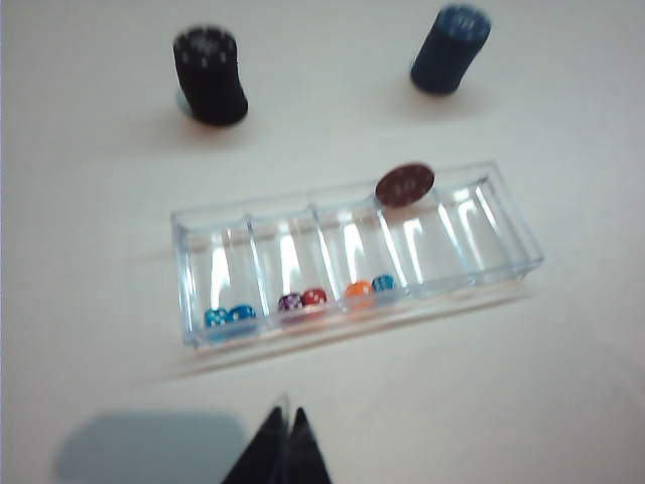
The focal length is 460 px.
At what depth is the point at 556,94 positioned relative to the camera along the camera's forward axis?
368mm

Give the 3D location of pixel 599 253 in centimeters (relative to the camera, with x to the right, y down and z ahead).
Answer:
(17.4, 0.7, 29.8)

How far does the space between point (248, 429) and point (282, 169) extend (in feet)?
0.533

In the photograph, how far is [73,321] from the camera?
0.246 metres

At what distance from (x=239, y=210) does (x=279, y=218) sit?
0.026 meters

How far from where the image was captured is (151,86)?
1.094 ft

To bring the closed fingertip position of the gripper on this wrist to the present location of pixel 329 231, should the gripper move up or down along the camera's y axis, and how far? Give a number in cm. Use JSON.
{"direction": "up", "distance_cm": 4.5}

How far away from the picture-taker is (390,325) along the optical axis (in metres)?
0.261

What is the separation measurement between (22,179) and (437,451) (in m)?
0.290

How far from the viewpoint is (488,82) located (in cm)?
36.8

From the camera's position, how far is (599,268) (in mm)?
292

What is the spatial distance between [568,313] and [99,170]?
30.4 cm

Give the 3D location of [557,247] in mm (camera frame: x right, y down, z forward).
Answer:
(147, 3, 297)

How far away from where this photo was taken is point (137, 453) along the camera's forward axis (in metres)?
0.219

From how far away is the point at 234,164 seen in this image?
306mm

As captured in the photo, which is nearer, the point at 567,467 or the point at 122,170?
the point at 567,467

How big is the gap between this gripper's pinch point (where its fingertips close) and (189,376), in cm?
15.9

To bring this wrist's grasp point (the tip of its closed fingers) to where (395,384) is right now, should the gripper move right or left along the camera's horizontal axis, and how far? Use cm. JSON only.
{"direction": "right", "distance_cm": 4.4}

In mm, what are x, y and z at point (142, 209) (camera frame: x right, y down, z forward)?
(-116, -21, 283)

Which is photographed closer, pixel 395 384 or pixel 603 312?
pixel 395 384

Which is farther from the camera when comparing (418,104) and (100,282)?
(418,104)

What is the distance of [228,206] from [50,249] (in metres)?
0.103

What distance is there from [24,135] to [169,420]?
0.702 feet

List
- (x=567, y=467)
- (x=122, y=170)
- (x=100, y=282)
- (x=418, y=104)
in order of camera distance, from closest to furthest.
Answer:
(x=567, y=467)
(x=100, y=282)
(x=122, y=170)
(x=418, y=104)

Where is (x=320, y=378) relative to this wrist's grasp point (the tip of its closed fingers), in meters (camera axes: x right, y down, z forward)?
(0.004, 0.034, 0.148)

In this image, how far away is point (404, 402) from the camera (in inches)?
9.50

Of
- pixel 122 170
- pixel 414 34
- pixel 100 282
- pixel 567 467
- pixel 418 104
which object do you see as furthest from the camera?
pixel 414 34
